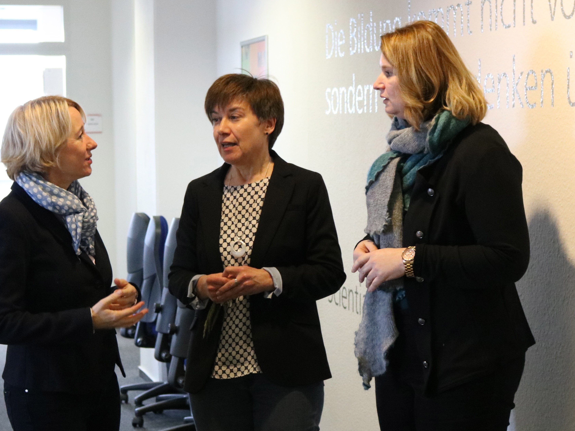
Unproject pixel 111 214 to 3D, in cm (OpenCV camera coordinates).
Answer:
(-171, 0, 805)

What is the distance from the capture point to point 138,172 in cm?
591

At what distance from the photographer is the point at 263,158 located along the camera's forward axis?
7.31ft

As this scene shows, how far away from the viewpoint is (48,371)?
2.03m

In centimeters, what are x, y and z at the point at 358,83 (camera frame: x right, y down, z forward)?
(28, -51, 320)

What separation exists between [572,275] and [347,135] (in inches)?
58.1

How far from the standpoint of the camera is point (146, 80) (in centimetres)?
549

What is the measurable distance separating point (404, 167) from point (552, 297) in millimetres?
527

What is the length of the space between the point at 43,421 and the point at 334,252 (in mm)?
836

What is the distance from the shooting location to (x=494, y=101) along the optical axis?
7.62 feet

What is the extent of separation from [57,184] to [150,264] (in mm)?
2301

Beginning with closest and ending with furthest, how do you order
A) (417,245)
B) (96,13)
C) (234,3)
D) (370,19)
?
1. (417,245)
2. (370,19)
3. (234,3)
4. (96,13)

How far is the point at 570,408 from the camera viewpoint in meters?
2.04

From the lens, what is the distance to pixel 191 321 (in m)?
3.81

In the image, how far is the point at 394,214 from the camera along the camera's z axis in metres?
2.00

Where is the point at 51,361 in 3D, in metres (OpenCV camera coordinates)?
(-0.58, 0.36, 2.03)

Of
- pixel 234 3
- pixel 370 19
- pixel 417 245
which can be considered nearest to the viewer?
pixel 417 245

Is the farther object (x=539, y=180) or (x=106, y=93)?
(x=106, y=93)

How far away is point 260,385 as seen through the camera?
2104 millimetres

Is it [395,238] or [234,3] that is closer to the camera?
[395,238]

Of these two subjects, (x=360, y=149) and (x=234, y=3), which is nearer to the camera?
(x=360, y=149)

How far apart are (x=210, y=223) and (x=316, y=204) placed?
283mm

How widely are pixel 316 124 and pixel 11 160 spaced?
1775 mm
